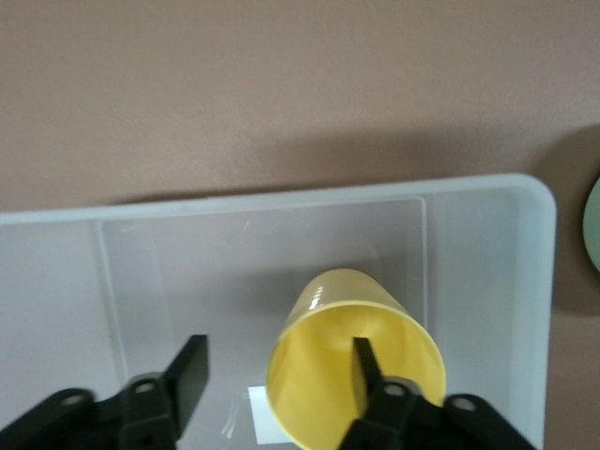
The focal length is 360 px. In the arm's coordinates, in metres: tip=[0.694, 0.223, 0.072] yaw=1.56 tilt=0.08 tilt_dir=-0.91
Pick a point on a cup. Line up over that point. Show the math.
Cup: pixel (305, 384)
Where the gripper would land: (280, 366)
Gap right in the image ≈ 0.009 m
Gap up in the image ≈ -0.024 m
Image right, in the arm's axes = (cos(yaw), sin(yaw)) = (cos(1.56), sin(1.56)) = (0.011, 1.000)
Image up, in the arm's axes = (-sin(yaw), cos(yaw)) = (-1.000, 0.011)
Move = gap right · image right + gap up · image up = 0.009 · (0.011, 1.000) + (-0.024) · (-1.000, 0.011) = (0.024, 0.009) m
New position = tip + move = (0.694, 0.223) + (0.024, 0.009) = (0.718, 0.232) m
Length of the move = √(0.024² + 0.009²) = 0.026 m
Lined up before the move (within 0.02 m)? 0.026 ≥ 0.02, so no
